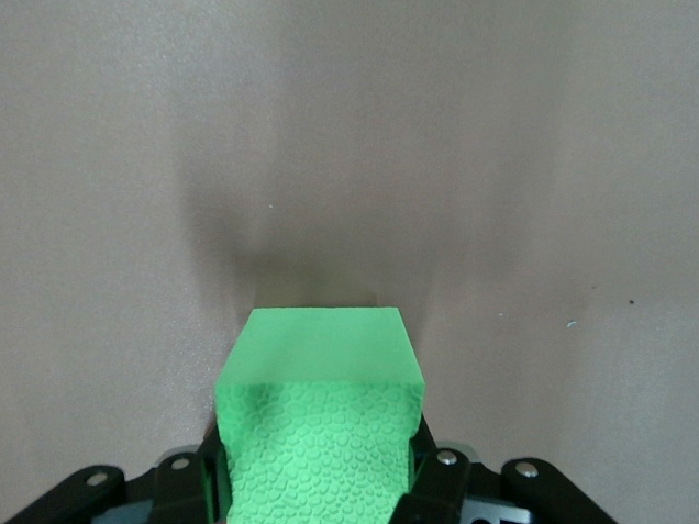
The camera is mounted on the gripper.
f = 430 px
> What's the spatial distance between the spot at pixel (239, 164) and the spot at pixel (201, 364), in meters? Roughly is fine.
0.08 meters
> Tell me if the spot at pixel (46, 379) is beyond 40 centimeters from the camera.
No
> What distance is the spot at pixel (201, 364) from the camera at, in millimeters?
179 millimeters
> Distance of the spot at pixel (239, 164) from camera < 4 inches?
No
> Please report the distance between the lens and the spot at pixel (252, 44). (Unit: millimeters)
151 millimeters
